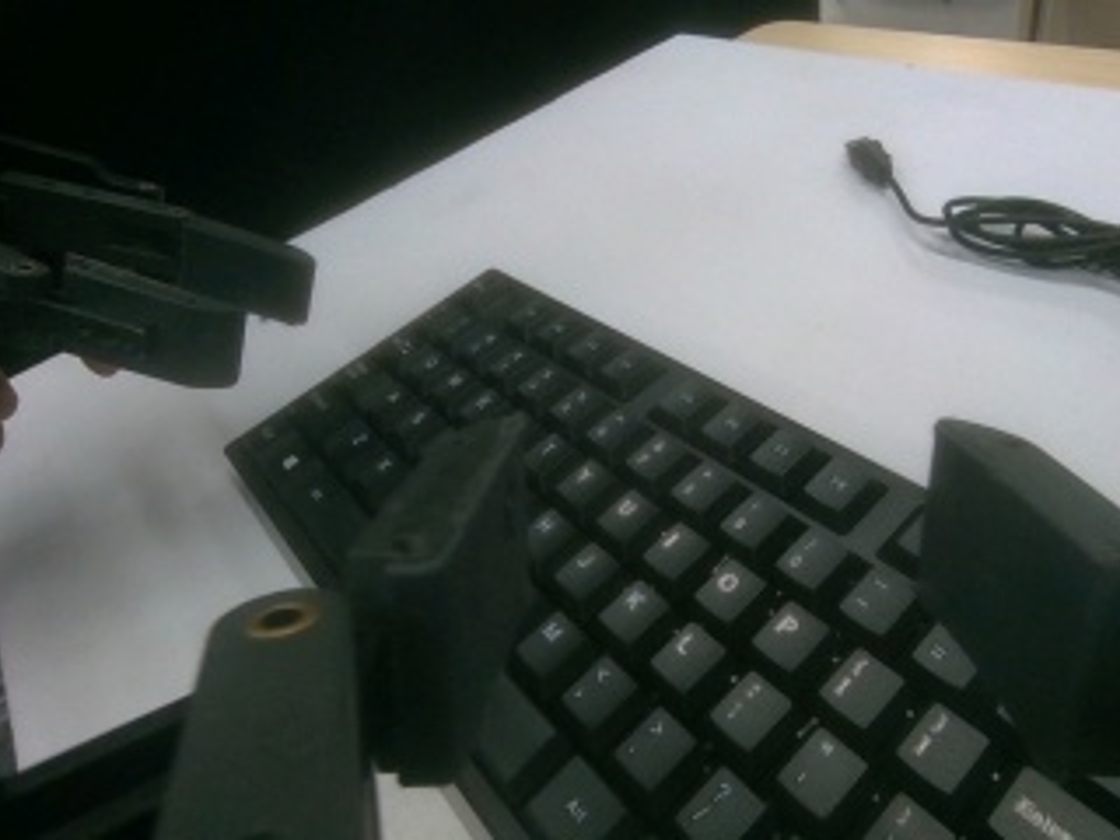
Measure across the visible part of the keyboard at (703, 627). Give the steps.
Physical size ~ 12.9 cm
Endpoints: (467, 794), (911, 481)
Apparent size = sqrt((911 - 467)**2 + (794 - 481)**2) = 543 px
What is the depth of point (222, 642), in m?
0.065
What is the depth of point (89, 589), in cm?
25.9
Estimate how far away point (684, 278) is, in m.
0.324
